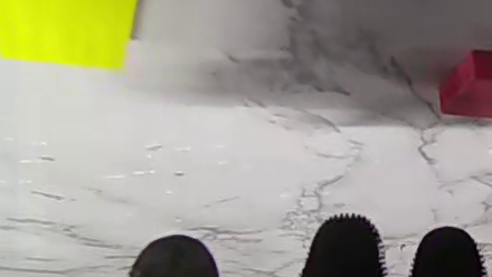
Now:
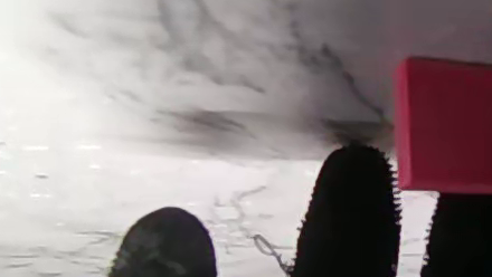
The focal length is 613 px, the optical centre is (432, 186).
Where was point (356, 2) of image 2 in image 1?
[413, 28]
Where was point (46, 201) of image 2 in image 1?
[174, 198]
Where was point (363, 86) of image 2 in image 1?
[417, 86]
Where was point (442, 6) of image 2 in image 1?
[469, 26]
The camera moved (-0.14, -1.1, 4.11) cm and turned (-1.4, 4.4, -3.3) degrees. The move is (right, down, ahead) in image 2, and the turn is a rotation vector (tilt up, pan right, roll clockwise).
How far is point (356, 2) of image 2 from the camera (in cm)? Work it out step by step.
Same point in image 1: (413, 28)
Lens distortion: small
Corrected for the turn = (413, 28) rotated by (1.4, -4.4, 3.3) degrees = (375, 9)
Shift in x = 375 - 356 = 19 px
Pixels from centre = 375 - 432 = -57 px
Depth = (focal length × move right - pixels from centre × move ahead) / shift = (613 × (-0.14) - (-57) × 4.11) / 19 = (-85.82 - (-234.27)) / 19 = 148.45 / 19 = 7.8 cm
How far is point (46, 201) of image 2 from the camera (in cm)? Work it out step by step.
Same point in image 1: (174, 198)
Lens distortion: small
Corrected for the turn = (174, 198) rotated by (1.4, -4.4, 3.3) degrees = (117, 166)
Shift in x = 117 - 46 = 71 px
Pixels from centre = 117 - 432 = -315 px
Depth = (focal length × move right - pixels from centre × move ahead) / shift = (613 × (-0.14) - (-315) × 4.11) / 71 = (-85.82 - (-1294.65)) / 71 = 1208.83 / 71 = 17.0 cm
